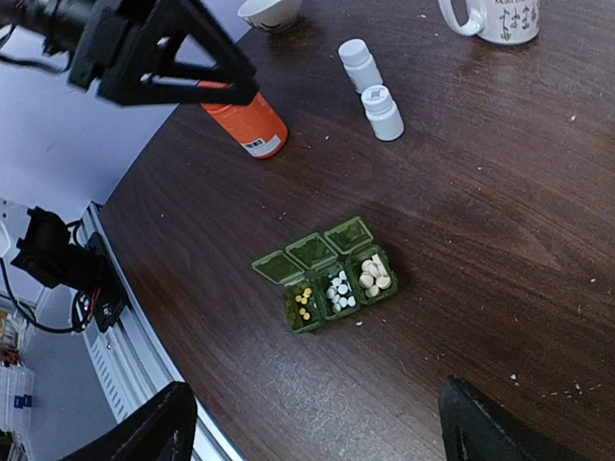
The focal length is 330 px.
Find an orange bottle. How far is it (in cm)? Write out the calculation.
Position in the image: (255, 125)
Edges: (232, 135), (266, 101)
Size in the image = √((266 − 232)² + (135 − 101)²) = 48 px
Real size ≈ 5.1 cm
Depth = focal length × real size ÷ size in the image = 330 × 5.1 ÷ 48 = 35.1 cm
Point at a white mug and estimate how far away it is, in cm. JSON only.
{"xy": [501, 21], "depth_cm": 25.6}
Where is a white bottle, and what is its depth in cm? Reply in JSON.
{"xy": [359, 64], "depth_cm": 30.3}
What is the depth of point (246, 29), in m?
0.609
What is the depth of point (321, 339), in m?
0.248
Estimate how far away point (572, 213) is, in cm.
19.6
